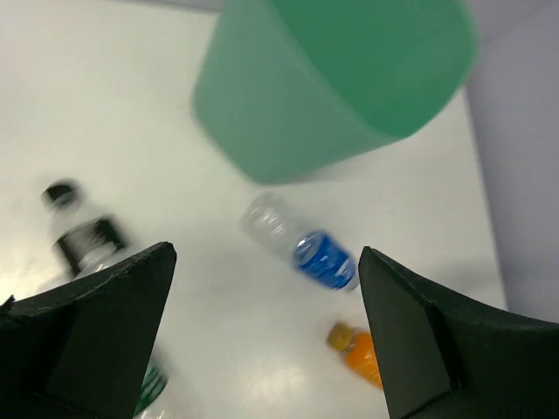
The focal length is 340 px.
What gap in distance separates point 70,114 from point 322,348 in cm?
45.6

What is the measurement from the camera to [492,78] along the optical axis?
70.0 centimetres

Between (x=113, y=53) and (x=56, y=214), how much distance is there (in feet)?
0.70

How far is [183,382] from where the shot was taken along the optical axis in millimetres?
418

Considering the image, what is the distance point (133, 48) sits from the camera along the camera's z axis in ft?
1.45

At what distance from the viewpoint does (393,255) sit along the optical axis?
58.7 centimetres

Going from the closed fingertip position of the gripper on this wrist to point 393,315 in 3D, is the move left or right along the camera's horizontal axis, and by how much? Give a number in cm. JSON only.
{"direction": "right", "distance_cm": 4.1}

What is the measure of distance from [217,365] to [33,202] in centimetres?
28.8

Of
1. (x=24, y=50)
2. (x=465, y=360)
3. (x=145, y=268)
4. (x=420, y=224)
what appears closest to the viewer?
(x=465, y=360)

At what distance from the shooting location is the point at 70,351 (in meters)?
0.08

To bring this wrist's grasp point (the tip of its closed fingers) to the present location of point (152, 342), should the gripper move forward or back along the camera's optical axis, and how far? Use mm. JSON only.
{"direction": "back", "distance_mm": 21}

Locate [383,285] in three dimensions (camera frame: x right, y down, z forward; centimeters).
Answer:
(3.5, 2.4, 11.5)

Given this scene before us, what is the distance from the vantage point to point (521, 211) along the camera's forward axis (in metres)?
0.69

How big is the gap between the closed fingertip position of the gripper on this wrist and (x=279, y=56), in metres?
0.16

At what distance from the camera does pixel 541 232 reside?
0.66 m

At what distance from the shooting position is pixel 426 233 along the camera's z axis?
2.060ft

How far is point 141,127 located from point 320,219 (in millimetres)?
286

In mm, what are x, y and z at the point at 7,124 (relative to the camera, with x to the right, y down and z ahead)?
(-300, -98, 374)

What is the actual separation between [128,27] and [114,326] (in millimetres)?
467

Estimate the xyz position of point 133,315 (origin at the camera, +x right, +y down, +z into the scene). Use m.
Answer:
(-0.047, 0.033, 0.110)

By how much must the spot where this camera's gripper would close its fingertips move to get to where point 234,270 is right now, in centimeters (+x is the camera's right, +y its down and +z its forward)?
(-5.5, 6.1, 31.3)

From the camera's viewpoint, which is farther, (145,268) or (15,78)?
(15,78)

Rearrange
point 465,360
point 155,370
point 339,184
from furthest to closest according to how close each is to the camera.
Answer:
1. point 339,184
2. point 155,370
3. point 465,360

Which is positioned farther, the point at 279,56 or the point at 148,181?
the point at 148,181

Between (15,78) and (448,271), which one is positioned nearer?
(15,78)

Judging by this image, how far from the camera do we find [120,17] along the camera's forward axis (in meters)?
0.44

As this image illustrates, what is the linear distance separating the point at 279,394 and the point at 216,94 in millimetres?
395
